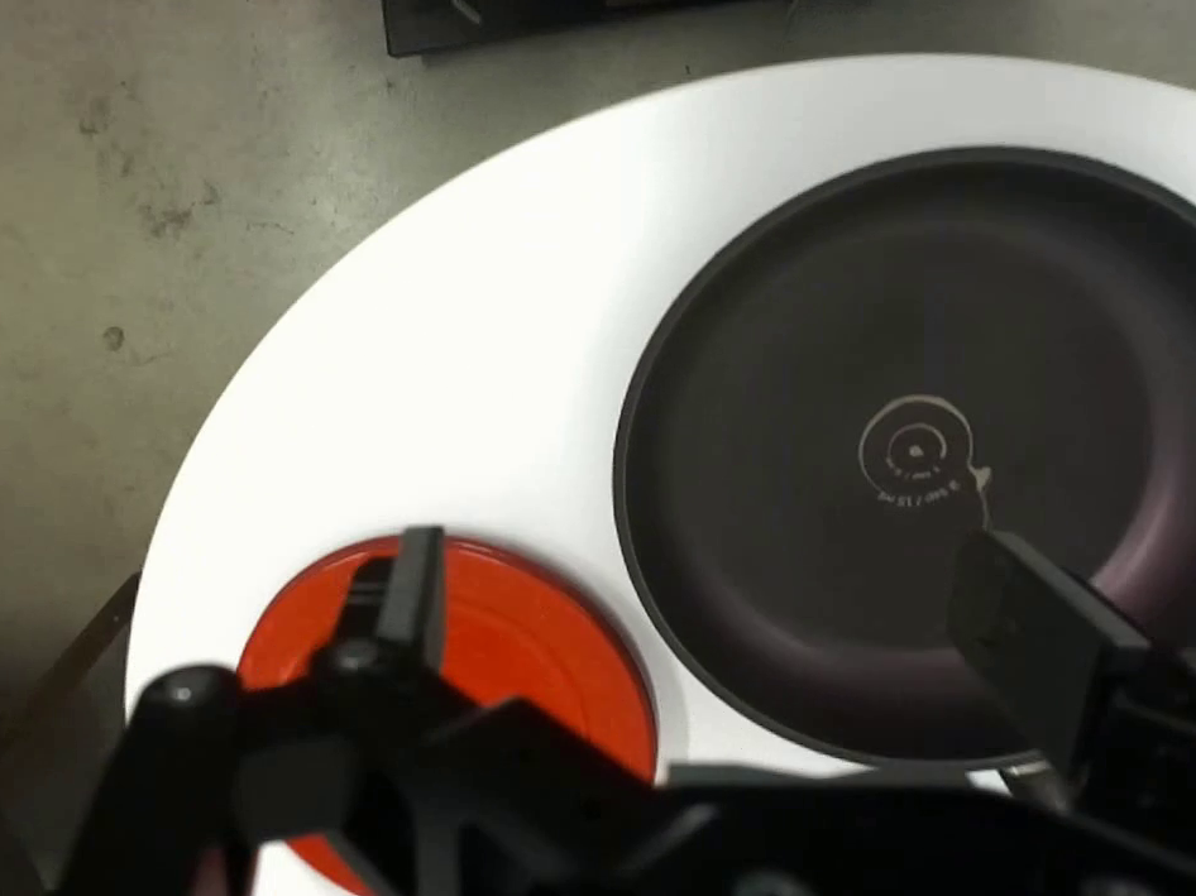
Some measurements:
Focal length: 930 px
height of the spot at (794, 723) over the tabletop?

5.0 cm

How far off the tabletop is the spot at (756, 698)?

4.9 cm

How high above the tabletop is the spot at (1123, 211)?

4.5 cm

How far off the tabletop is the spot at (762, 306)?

1.6 cm

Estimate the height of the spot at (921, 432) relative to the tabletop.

0.0 cm

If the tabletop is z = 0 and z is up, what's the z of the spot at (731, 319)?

2.0 cm

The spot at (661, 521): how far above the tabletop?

2.8 cm

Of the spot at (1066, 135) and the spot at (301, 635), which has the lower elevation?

the spot at (1066, 135)

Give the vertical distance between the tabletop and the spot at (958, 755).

4.7 cm

